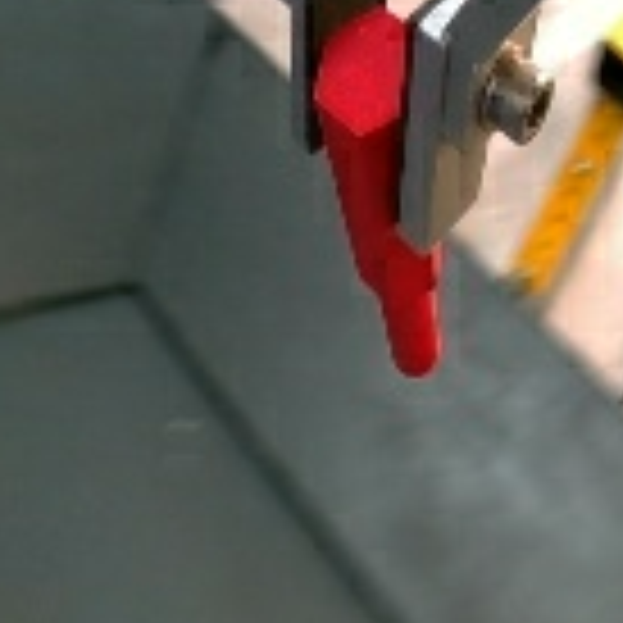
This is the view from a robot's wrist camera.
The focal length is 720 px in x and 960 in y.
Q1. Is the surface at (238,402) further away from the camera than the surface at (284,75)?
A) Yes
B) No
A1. B

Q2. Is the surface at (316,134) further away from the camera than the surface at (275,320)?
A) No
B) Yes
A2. A

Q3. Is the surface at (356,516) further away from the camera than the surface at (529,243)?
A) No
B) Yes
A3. A

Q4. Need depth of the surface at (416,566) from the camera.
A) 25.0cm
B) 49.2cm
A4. B

